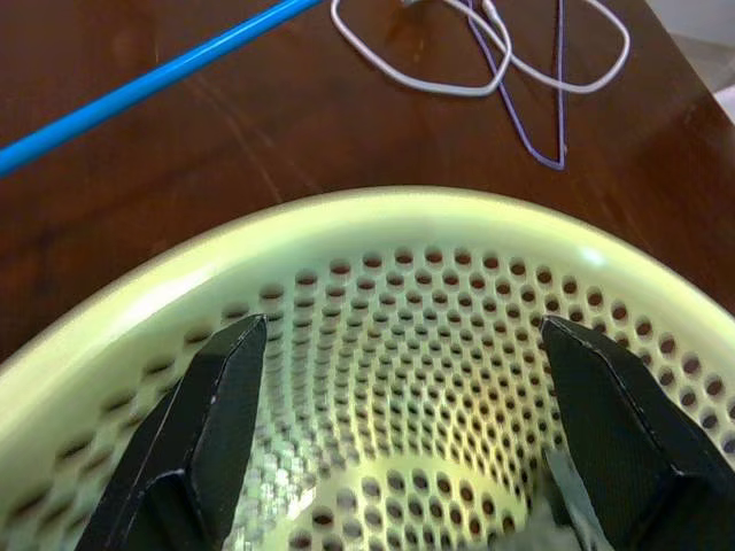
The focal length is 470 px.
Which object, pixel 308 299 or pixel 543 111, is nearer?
pixel 308 299

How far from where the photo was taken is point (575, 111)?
1.248 ft

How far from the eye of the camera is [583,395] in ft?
0.29

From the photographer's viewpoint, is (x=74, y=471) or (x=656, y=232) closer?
(x=74, y=471)

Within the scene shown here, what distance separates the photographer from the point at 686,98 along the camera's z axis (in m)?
0.46

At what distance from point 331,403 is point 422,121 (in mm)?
197

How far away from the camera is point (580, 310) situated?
0.17 meters

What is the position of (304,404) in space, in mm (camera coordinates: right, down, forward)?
(-28, 59, 206)

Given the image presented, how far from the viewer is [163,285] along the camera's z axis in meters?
0.11

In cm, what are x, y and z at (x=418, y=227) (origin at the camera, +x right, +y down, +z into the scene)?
(1.6, -1.3, 14.9)

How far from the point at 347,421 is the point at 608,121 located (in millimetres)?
333

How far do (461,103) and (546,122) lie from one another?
0.07 meters

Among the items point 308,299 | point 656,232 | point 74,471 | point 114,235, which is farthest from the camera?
point 656,232

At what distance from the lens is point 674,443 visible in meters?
0.07

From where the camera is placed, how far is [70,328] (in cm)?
10.3

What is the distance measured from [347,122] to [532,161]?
5.42 inches

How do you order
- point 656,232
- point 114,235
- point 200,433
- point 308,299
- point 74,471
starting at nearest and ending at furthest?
point 200,433
point 74,471
point 308,299
point 114,235
point 656,232

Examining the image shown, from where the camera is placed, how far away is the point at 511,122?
1.135 ft

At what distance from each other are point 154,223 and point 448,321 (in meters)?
0.14

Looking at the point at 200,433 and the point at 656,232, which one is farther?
the point at 656,232

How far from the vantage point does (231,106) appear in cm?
27.3

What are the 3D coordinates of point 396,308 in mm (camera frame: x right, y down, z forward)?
(11, 15, 182)
